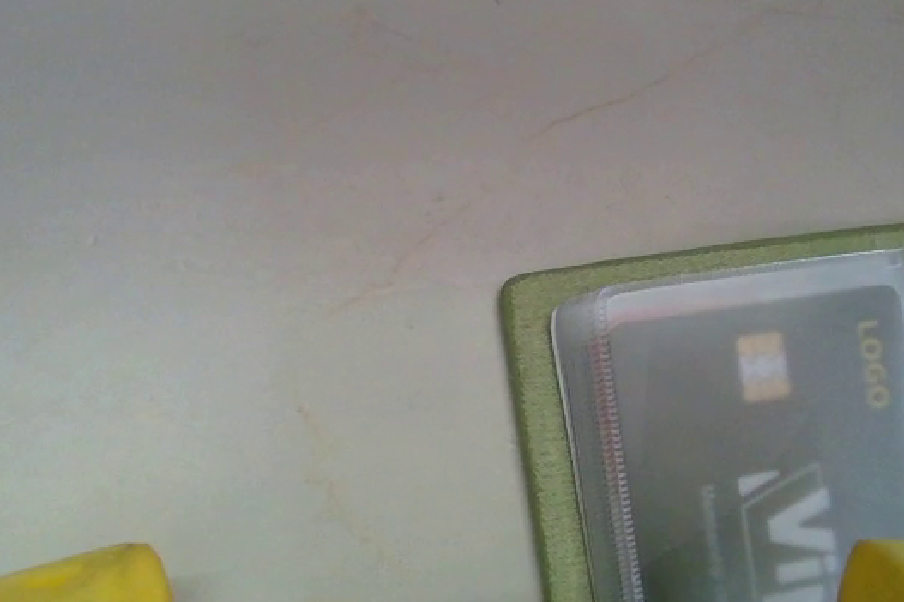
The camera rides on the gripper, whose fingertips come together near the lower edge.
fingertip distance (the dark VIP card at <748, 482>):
0.045 metres.
